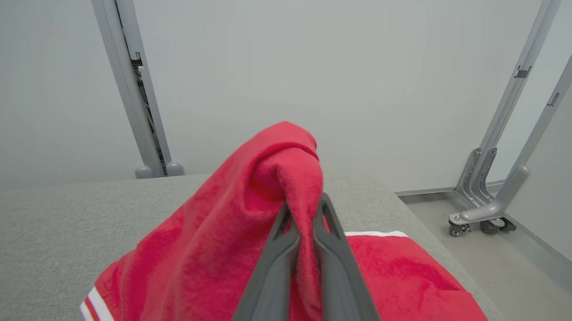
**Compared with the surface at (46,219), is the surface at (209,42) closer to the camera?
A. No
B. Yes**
A.

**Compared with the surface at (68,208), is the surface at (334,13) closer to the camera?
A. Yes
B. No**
B.

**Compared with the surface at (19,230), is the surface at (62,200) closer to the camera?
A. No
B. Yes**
A.

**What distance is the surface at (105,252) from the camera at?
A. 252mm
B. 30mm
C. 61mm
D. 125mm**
A.

